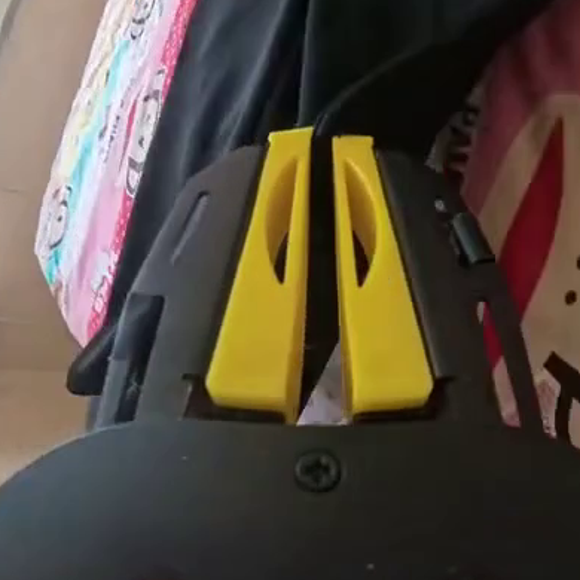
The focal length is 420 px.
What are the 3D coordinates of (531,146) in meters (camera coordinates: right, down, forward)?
(0.136, -0.073, 0.199)

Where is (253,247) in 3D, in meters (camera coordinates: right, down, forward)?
(-0.007, -0.008, 0.085)

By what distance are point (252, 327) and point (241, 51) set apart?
37.3cm

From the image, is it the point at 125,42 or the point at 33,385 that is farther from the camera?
the point at 33,385

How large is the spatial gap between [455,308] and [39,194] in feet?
5.026

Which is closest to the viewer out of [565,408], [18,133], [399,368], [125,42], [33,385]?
[399,368]

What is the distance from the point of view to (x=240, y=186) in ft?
0.315

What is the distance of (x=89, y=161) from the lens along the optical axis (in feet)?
2.425

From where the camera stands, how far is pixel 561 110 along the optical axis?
0.183 m

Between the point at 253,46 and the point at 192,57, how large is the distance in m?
0.115

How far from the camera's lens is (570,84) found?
176mm

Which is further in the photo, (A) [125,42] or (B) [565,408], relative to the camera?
(A) [125,42]

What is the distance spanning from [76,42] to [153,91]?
3.027 feet

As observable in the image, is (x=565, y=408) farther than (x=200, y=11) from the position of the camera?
No

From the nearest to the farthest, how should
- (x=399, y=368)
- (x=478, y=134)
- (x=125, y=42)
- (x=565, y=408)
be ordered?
1. (x=399, y=368)
2. (x=565, y=408)
3. (x=478, y=134)
4. (x=125, y=42)

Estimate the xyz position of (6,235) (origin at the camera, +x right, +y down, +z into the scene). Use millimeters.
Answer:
(-979, -120, 1270)

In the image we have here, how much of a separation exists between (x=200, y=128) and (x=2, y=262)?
4.192 feet

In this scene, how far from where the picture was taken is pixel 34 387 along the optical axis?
59.47 inches

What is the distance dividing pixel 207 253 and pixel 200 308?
0.013m

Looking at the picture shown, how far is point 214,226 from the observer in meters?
0.088

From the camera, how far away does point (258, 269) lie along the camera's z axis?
0.270ft

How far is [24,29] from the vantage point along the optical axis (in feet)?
3.318

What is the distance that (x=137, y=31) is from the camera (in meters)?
0.656
